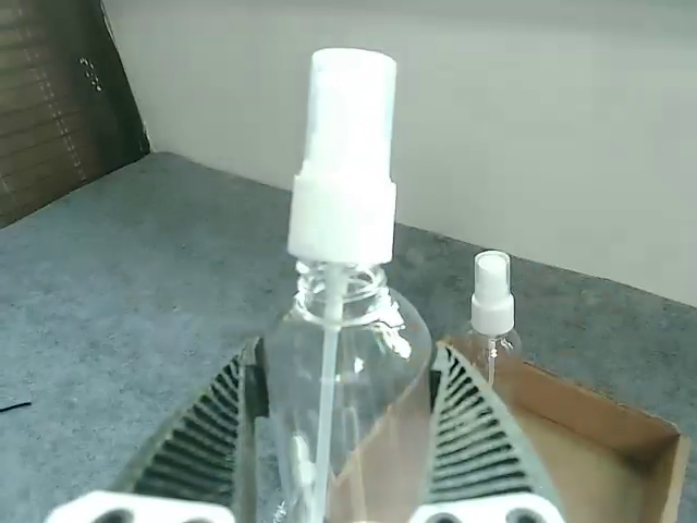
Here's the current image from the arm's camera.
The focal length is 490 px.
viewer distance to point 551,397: 32 cm.
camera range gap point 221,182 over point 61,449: 28 cm.
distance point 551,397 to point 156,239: 43 cm.
